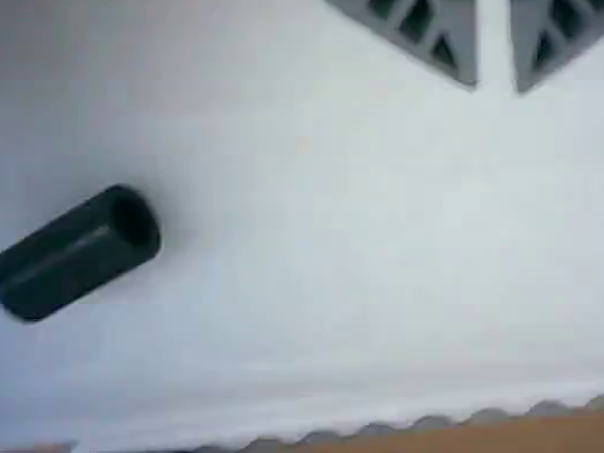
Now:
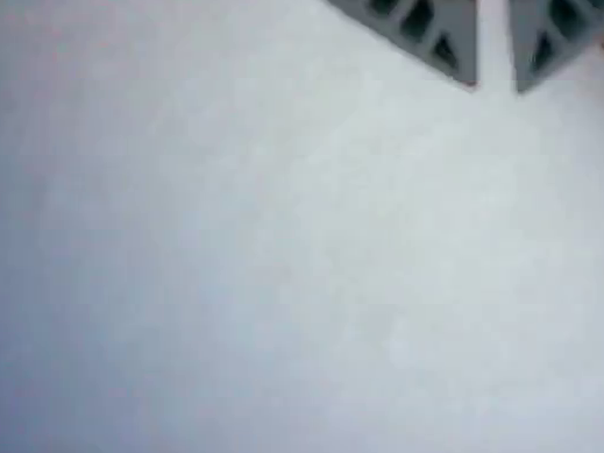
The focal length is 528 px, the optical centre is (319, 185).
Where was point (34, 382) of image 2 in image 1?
out of view
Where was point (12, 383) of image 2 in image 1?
out of view
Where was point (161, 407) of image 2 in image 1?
out of view
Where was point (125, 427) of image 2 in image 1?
out of view
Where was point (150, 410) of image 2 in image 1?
out of view
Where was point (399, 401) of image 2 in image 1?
out of view
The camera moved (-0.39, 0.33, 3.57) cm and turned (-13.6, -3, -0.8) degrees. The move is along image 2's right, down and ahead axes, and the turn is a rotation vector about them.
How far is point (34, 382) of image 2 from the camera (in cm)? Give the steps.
Same point in image 1: out of view, so can't triangulate
Depth by eye ≈ 15.6 cm
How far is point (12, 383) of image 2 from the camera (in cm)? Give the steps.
Same point in image 1: out of view, so can't triangulate
Depth by eye ≈ 15.6 cm
